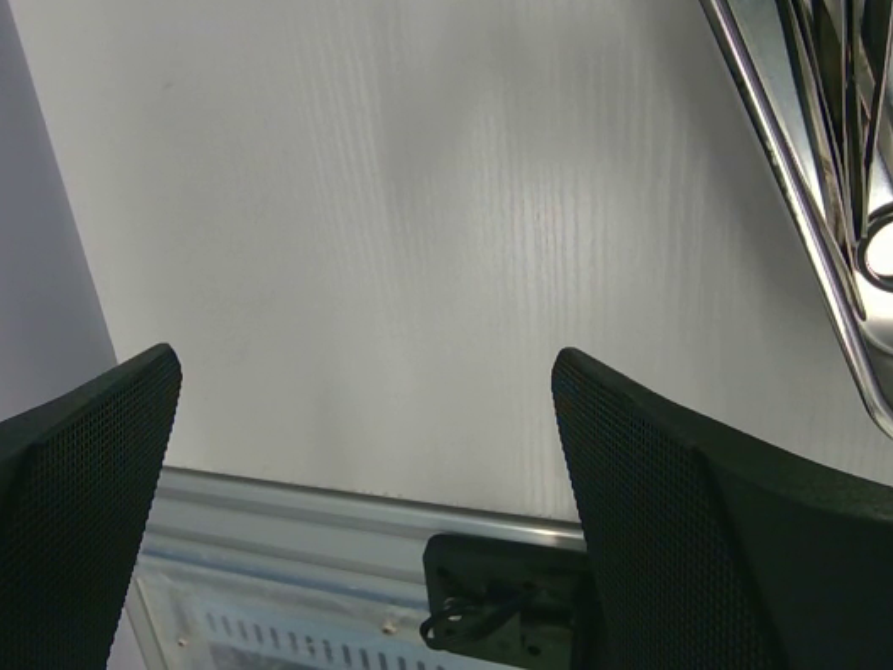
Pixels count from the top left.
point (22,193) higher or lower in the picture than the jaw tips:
Higher.
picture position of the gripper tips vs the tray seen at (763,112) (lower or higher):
Lower.
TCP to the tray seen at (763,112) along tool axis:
88 mm.
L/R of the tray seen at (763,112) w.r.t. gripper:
Right.
